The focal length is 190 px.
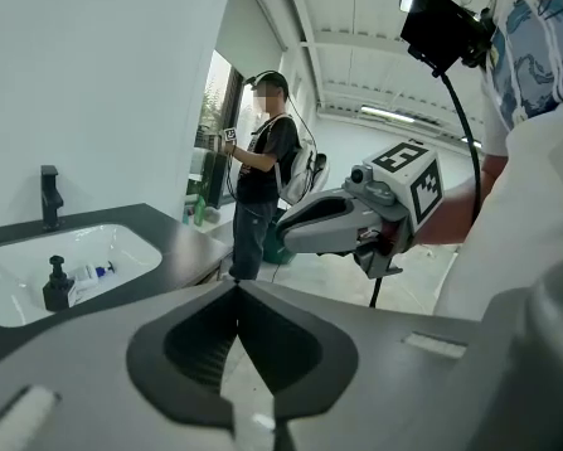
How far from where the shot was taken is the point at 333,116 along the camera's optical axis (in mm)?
3563

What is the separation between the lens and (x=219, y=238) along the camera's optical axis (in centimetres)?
147.2

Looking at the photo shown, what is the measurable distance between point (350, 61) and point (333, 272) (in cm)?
297.9

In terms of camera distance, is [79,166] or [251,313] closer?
[251,313]

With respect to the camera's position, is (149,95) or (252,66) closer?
(149,95)

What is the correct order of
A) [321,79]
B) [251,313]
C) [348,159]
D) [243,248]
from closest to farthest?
1. [251,313]
2. [243,248]
3. [321,79]
4. [348,159]

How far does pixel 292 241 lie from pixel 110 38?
2.600 feet

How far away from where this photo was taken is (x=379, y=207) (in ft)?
0.642

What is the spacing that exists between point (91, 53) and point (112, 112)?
0.214m

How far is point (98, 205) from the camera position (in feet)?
1.590

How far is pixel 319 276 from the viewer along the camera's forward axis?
1.976 metres

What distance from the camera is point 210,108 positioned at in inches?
50.15

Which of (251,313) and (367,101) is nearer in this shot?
(251,313)

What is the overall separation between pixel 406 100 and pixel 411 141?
4217mm

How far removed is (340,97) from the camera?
3.312 meters

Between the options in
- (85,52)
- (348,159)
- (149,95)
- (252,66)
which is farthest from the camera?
(348,159)

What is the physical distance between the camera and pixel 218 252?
0.587 meters

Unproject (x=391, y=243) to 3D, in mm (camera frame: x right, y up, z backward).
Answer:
(125, -23, -214)

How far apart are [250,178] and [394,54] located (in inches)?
99.17

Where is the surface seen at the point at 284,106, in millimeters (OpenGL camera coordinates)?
(40, 691, -989)

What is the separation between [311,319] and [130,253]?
23.66 inches

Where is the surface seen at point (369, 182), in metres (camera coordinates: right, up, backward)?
(0.101, 0.046, -0.210)

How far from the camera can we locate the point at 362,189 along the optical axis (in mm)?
215
